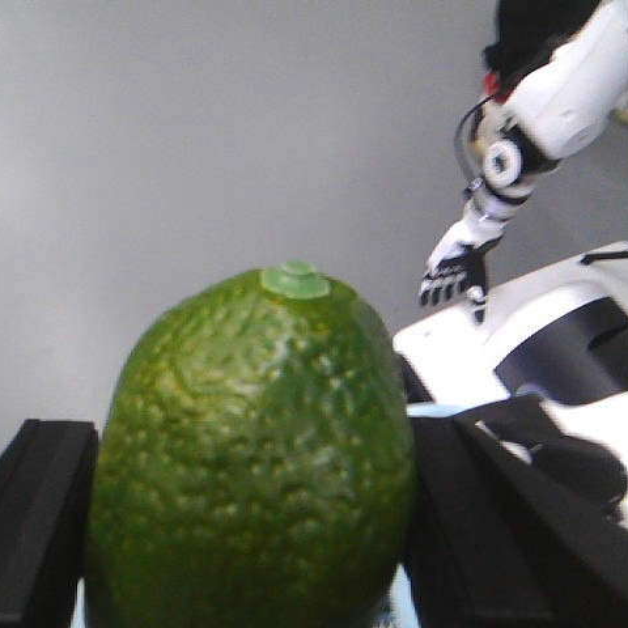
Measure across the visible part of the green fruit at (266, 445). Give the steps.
Actual span ≈ 5.0 cm
Edges: (102, 445), (411, 445)
Span in pixels = 411 - 102 = 309 px
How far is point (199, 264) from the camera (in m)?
1.399
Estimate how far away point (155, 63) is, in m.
1.724
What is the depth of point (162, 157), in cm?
155.5
